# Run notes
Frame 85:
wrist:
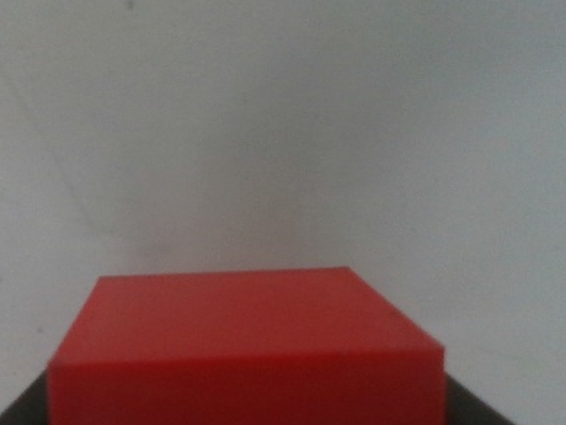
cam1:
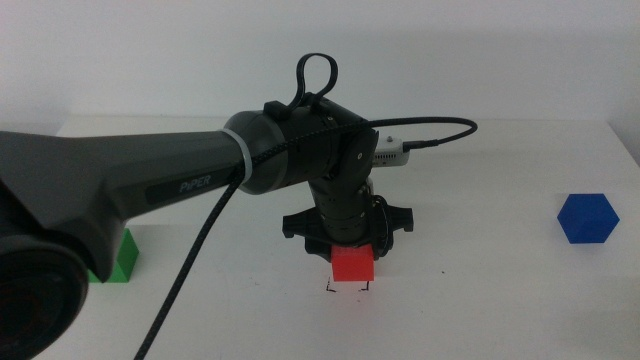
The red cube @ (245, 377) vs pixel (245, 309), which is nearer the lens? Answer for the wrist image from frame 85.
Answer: red cube @ (245, 377)
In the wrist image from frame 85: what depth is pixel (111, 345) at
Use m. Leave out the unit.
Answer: 0.101
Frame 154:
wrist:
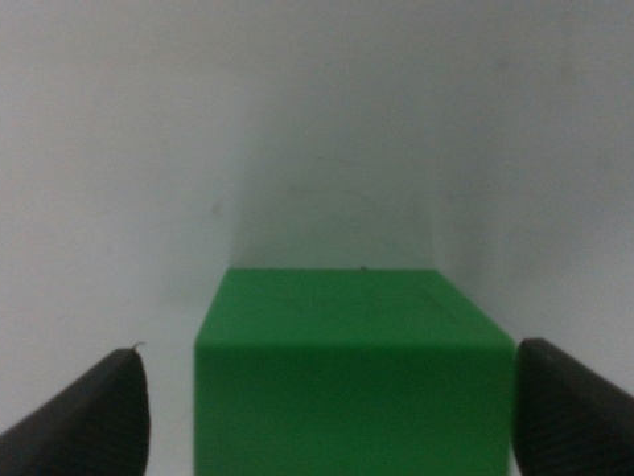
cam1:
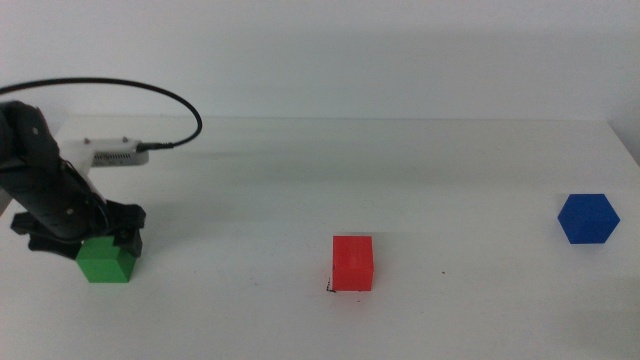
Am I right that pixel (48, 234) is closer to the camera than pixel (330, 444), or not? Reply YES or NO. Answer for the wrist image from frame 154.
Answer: NO
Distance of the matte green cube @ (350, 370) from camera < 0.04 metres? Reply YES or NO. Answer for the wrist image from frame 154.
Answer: NO
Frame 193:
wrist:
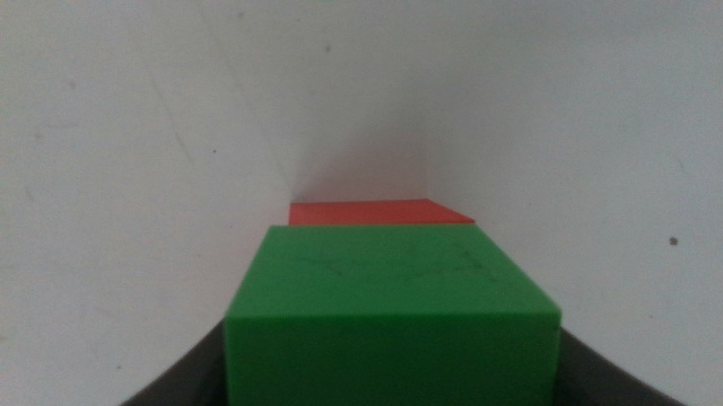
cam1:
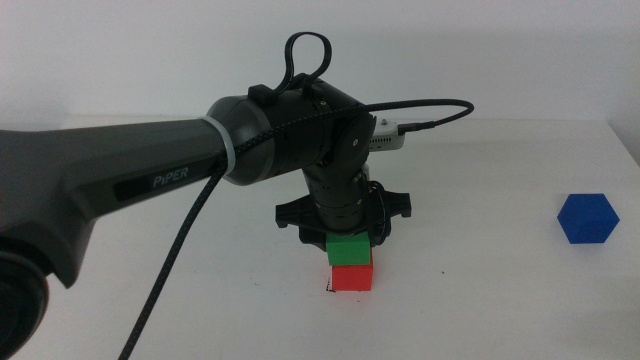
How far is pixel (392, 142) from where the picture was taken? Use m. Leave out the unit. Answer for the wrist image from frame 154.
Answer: 0.141
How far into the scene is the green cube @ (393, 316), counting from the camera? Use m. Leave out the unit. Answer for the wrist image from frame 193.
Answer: 0.083
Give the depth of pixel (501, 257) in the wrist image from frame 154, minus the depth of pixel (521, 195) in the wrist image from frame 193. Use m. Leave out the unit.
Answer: -0.038
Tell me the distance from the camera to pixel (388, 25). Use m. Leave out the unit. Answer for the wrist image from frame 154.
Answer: 0.138
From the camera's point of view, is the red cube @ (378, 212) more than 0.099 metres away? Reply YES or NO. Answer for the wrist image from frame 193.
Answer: YES
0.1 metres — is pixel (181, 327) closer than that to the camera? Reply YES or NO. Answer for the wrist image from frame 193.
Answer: NO
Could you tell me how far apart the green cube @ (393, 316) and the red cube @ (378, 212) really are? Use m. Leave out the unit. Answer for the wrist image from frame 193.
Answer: 0.089
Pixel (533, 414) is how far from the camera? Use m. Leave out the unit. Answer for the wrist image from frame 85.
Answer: 0.178
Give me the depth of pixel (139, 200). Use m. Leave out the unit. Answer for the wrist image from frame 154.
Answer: 0.140
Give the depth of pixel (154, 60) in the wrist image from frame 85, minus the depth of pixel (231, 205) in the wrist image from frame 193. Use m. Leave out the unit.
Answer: -0.027
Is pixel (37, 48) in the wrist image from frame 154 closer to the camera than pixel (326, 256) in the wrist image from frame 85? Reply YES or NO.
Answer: YES
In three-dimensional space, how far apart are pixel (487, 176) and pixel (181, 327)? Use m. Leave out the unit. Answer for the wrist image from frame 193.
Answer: 0.119
